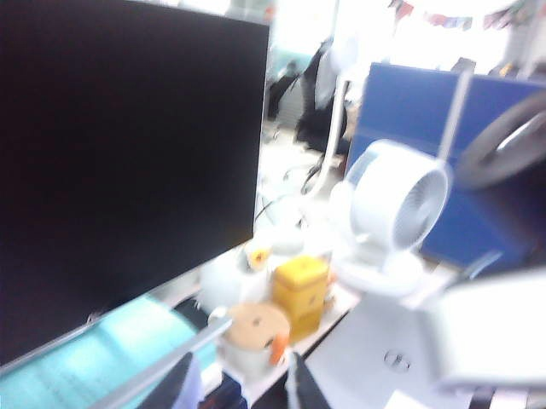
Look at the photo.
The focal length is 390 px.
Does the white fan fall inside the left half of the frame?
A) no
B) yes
A

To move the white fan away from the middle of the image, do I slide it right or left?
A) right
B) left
A

